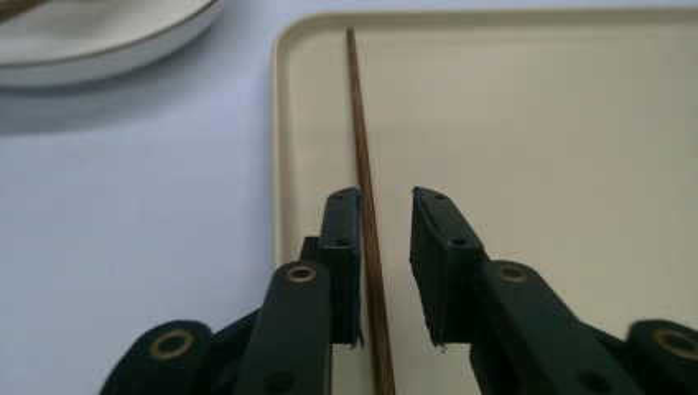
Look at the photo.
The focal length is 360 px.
Q: What's the range from the camera to the beige plastic tray located at (x=534, y=124)? I need it in cm.
A: About 18.1 centimetres from the camera.
Q: Distance of pixel (x=10, y=178) from the lens? I need it in cm.
A: 14.7 centimetres from the camera.
Q: If I drew a straight line from the thin dark-brown wooden chopstick located at (x=359, y=155) to the beige plastic tray located at (x=534, y=124), how long would it be? I need it in cm.
A: That's roughly 9.3 centimetres.
Q: For this image, determine the depth of pixel (x=501, y=298). I need it in cm.
A: Approximately 6.2 centimetres.
Q: Which one is less deep in the scene, the thin dark-brown wooden chopstick located at (x=359, y=155) or pixel (x=229, y=270)?
A: Pretty sure it's pixel (x=229, y=270).
Q: Please tell me whether pixel (x=407, y=313) or pixel (x=372, y=30) is farther from the camera.
A: Pixel (x=372, y=30) sits farther back.
Q: is the camera less than 32 centimetres away from pixel (x=598, y=300)
A: yes
Q: How far away does pixel (x=279, y=158) sit from the point where this was shot? I need it in cm.
A: That's 14.4 centimetres.
